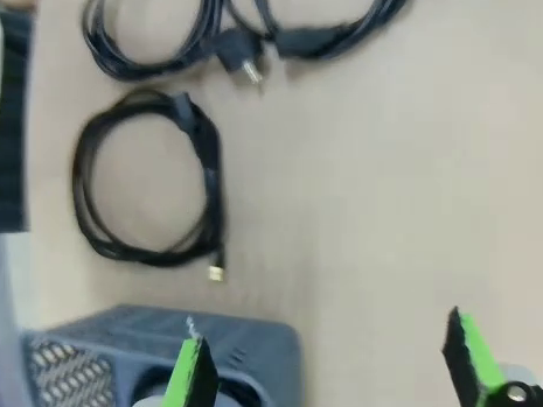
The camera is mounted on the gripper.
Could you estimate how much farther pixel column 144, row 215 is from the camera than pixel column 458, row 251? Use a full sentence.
Seen from the camera, pixel column 144, row 215 lies further off than pixel column 458, row 251 by about 7.6cm.
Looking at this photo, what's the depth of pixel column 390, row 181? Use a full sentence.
The estimated depth of pixel column 390, row 181 from the camera is 33.0cm.
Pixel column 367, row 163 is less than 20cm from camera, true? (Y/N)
N
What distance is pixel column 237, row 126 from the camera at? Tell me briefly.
Measured from the camera, pixel column 237, row 126 is 36.3cm away.
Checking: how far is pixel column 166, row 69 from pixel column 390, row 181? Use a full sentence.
Measured point to point, pixel column 166, row 69 and pixel column 390, row 181 are 21.4cm apart.
